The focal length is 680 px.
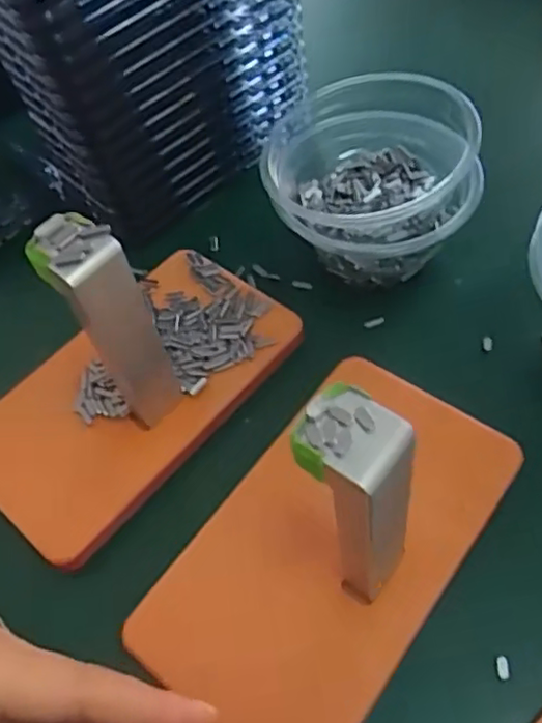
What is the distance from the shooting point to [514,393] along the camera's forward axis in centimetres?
35.0

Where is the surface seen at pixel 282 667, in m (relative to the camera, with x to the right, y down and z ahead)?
(0.005, 0.123, 0.280)

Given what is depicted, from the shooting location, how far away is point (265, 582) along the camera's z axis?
295mm

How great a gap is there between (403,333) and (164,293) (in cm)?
13.5

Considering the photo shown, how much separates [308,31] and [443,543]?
530mm

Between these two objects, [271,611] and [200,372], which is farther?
[200,372]

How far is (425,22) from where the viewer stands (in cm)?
66.1

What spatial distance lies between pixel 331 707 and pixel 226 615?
0.179 feet

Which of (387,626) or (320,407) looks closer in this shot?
(320,407)

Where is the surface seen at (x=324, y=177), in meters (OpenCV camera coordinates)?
(0.031, -0.106, 0.391)

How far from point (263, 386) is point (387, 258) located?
96 mm

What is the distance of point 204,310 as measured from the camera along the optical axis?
14.67 inches

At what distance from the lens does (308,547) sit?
0.299 meters

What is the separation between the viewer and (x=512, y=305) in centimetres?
36.5

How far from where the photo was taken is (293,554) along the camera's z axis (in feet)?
0.980

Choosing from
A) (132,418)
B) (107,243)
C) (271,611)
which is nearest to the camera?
(107,243)

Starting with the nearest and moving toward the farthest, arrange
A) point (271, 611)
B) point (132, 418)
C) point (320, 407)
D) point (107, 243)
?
point (320, 407) < point (107, 243) < point (271, 611) < point (132, 418)

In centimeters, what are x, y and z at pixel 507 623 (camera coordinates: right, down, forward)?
(9.7, 10.8, 28.5)

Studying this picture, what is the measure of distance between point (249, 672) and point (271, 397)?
0.133 meters

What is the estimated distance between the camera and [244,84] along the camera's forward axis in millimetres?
423

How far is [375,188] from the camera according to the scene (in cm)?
37.9

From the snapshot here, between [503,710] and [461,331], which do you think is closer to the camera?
[503,710]
